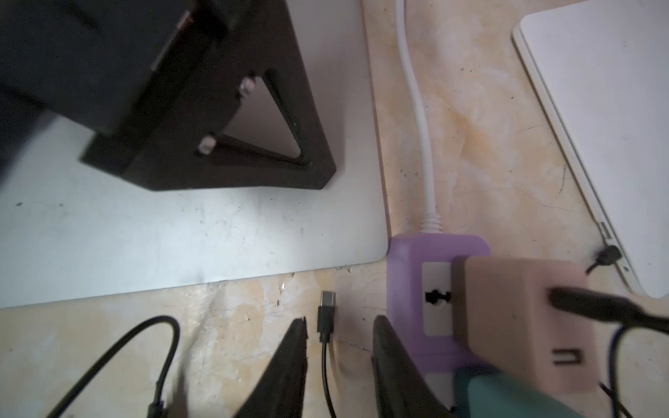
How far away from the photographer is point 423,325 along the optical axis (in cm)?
11.7

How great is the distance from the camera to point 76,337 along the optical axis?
0.399 ft

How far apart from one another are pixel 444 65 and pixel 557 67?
8.5 centimetres

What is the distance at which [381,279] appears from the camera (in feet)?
0.485

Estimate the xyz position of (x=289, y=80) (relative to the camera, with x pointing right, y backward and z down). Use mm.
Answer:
(-16, -79, -39)

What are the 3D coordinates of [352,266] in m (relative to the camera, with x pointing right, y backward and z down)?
(0.010, -0.147, 0.036)

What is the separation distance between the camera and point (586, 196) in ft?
0.567

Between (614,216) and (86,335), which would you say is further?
(614,216)

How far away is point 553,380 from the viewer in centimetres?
7.5

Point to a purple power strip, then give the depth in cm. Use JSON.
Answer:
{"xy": [401, 275], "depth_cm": 12.8}

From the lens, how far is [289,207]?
0.445 feet

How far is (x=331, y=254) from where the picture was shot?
0.134 m

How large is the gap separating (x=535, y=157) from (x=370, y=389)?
192 millimetres

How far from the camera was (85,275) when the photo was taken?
0.386 feet

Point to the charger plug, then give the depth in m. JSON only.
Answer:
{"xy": [326, 301], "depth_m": 0.139}

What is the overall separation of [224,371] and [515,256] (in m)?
0.196

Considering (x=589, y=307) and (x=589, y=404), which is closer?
(x=589, y=307)

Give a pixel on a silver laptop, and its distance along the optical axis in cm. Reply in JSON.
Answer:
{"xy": [181, 234], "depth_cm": 12.6}

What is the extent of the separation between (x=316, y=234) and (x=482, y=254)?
9.1 centimetres

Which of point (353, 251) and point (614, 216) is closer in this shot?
point (353, 251)
